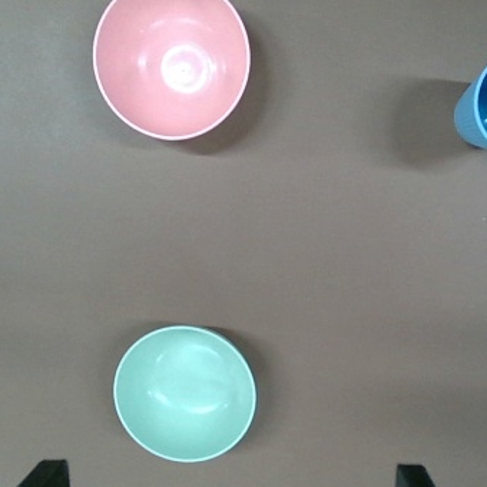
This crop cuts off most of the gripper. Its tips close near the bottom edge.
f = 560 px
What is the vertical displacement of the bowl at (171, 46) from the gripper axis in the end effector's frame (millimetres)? A correction of 229 millimeters up.
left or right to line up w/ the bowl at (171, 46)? For the bowl at (171, 46), it's left.
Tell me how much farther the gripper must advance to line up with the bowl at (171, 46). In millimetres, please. I'd say 377 millimeters.
